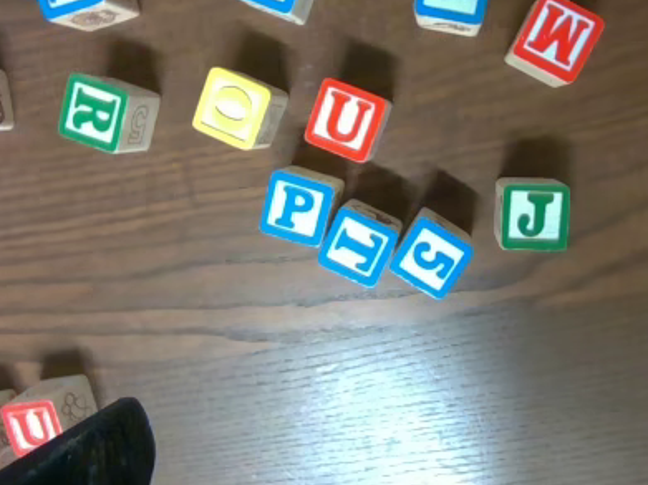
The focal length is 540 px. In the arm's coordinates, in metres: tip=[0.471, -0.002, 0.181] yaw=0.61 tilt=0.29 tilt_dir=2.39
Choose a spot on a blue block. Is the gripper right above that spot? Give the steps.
Blue block: pixel (435, 252)
Spot straight below the gripper: (428, 257)
Error right in the picture: about 0.003 m
Error up in the picture: about 0.003 m
Picture right, in the arm's axes = (cos(yaw), sin(yaw)) = (cos(0.61), sin(0.61)) = (0.820, 0.573)
Picture up, in the arm's axes = (-sin(yaw), cos(yaw)) = (-0.573, 0.820)
Move = error right * picture right + error up * picture up = 0.003 * (0.820, 0.573) + 0.003 * (-0.573, 0.820) = (0.001, 0.004) m
Goal = tip + move = (0.471, -0.002) + (0.001, 0.004) = (0.472, 0.002) m
Distance to move = sqrt(0.001^2 + 0.004^2) = 0.004 m
Lined up (within 0.02 m)? 0.004 < 0.02, so yes
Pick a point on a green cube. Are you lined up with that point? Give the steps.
Green cube: pixel (531, 197)
Spot straight below the gripper: (428, 257)
Error right in the picture: about 0.047 m
Error up in the picture: about 0.028 m
Picture right, in the arm's axes = (cos(yaw), sin(yaw)) = (cos(0.61), sin(0.61)) = (0.820, 0.573)
Picture up, in the arm's axes = (-sin(yaw), cos(yaw)) = (-0.573, 0.820)
Move = error right * picture right + error up * picture up = 0.047 * (0.820, 0.573) + 0.028 * (-0.573, 0.820) = (0.022, 0.050) m
Goal = tip + move = (0.471, -0.002) + (0.022, 0.050) = (0.493, 0.048) m
Distance to move = sqrt(0.022^2 + 0.050^2) = 0.055 m
Lined up (within 0.02 m)? 0.055 >= 0.02, so no
